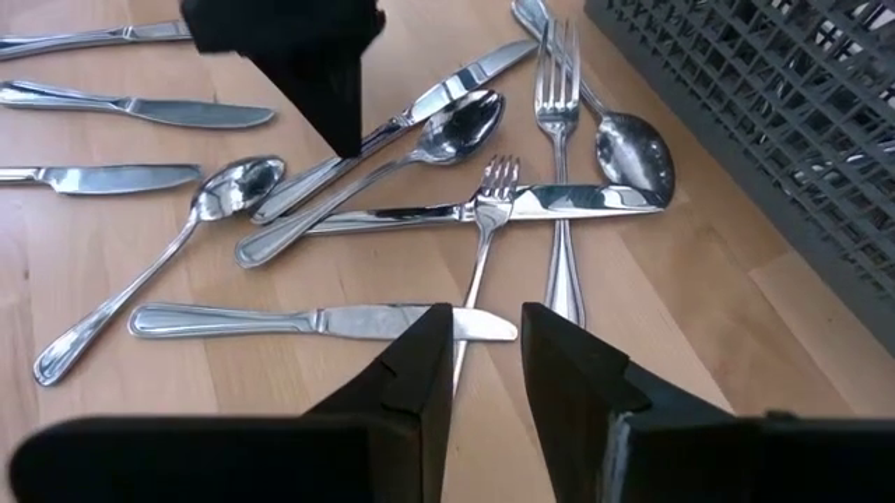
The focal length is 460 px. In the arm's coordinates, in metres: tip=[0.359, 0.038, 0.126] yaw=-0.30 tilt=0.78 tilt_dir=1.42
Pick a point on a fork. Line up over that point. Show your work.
Fork: pixel (490, 182)
Going straight down, the gripper lands at: (506, 388)
Error right in the picture ≈ -0.004 m
Error up in the picture ≈ 0.114 m
Picture right, in the arm's axes = (cos(yaw), sin(yaw)) = (cos(-0.30), sin(-0.30)) = (0.955, -0.296)
Picture up, in the arm's axes = (-sin(yaw), cos(yaw)) = (0.296, 0.955)
Move = error right × picture right + error up × picture up = -0.004 × (0.955, -0.296) + 0.114 × (0.296, 0.955) = (0.030, 0.110) m
Goal = tip + move = (0.359, 0.038) + (0.030, 0.110) = (0.389, 0.148) m
Distance to move = √(0.030² + 0.110²) = 0.114 m
Lined up before the move (within 0.02 m)? 0.114 ≥ 0.02, so no
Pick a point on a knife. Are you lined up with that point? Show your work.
Knife: pixel (322, 322)
Going straight down, the gripper lands at: (506, 388)
Error right in the picture ≈ -0.097 m
Error up in the picture ≈ 0.035 m
Picture right, in the arm's axes = (cos(yaw), sin(yaw)) = (cos(-0.30), sin(-0.30)) = (0.955, -0.296)
Picture up, in the arm's axes = (-sin(yaw), cos(yaw)) = (0.296, 0.955)
Move = error right × picture right + error up × picture up = -0.097 × (0.955, -0.296) + 0.035 × (0.296, 0.955) = (-0.082, 0.062) m
Goal = tip + move = (0.359, 0.038) + (-0.082, 0.062) = (0.277, 0.100) m
Distance to move = √((-0.082)² + 0.062²) = 0.103 m
Lined up (within 0.02 m)? 0.103 ≥ 0.02, so no
